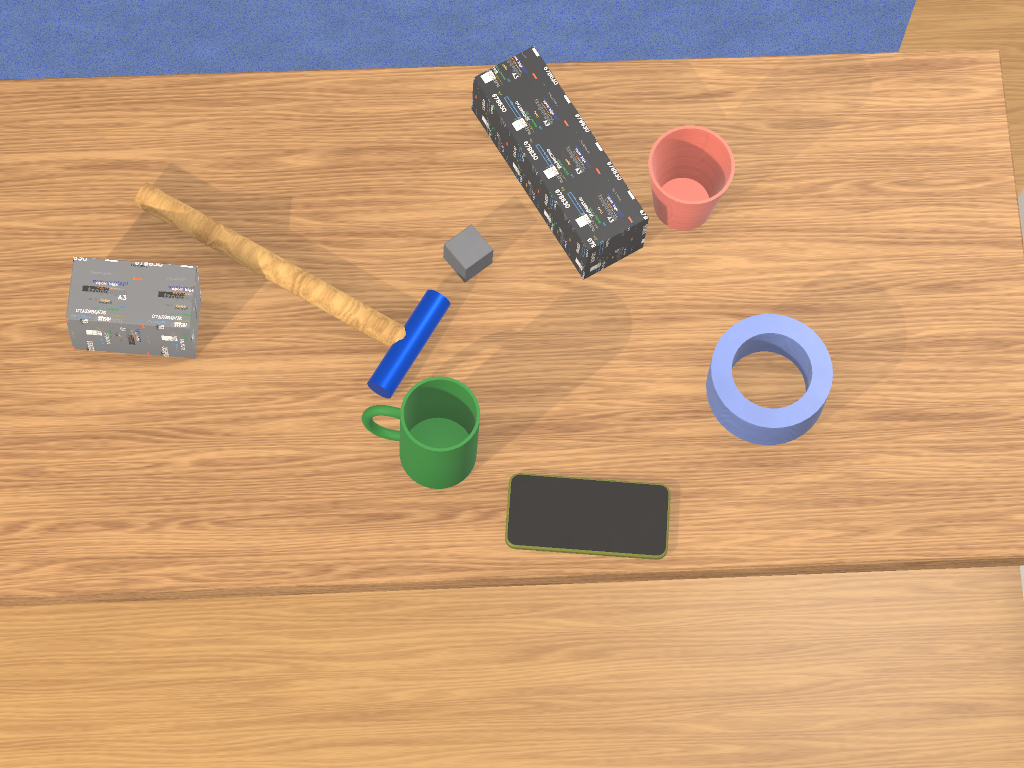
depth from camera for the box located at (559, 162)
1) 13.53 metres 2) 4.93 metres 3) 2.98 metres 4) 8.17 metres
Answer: 3) 2.98 metres
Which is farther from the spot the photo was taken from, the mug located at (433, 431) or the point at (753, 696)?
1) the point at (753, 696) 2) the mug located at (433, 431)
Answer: 1) the point at (753, 696)
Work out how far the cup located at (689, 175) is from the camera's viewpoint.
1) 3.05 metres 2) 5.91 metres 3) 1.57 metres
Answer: 1) 3.05 metres
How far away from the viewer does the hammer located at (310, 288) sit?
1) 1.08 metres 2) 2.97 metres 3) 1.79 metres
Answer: 2) 2.97 metres
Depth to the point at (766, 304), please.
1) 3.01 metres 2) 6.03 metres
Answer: 1) 3.01 metres
